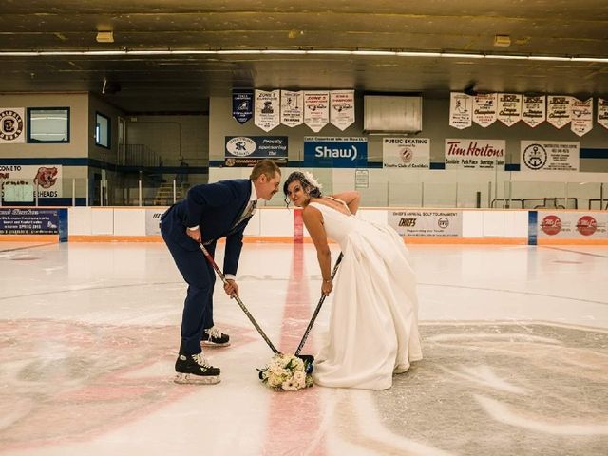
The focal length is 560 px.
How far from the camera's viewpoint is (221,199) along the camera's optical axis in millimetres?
3125

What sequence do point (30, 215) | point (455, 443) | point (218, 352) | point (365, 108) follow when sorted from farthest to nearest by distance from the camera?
1. point (365, 108)
2. point (30, 215)
3. point (218, 352)
4. point (455, 443)

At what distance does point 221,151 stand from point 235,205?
17.1 m

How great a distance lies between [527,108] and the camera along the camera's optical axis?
18.0m

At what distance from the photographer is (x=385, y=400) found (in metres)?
2.89

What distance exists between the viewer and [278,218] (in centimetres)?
1551

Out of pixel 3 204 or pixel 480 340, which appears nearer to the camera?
pixel 480 340

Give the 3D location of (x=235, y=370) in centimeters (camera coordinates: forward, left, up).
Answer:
(345, 42, -88)

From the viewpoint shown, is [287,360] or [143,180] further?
[143,180]

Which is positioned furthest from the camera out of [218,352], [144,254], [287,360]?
[144,254]

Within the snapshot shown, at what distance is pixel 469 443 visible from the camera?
2348mm

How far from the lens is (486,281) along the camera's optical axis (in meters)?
7.75

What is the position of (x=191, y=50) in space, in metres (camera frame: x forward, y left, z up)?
(13.68, 2.74, 4.31)

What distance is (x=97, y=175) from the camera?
2017 centimetres

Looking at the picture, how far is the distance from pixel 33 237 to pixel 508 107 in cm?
1475

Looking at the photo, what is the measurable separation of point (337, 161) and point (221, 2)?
9.99 meters

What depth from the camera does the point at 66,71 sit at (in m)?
16.3

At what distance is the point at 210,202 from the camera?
3.07 meters

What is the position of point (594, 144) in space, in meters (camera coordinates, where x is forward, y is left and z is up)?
(20.66, -10.66, 3.05)

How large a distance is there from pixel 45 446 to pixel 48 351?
1714mm

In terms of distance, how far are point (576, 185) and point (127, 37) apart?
1238 centimetres

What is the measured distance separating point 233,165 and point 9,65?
7.26 m

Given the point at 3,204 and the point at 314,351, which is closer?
the point at 314,351
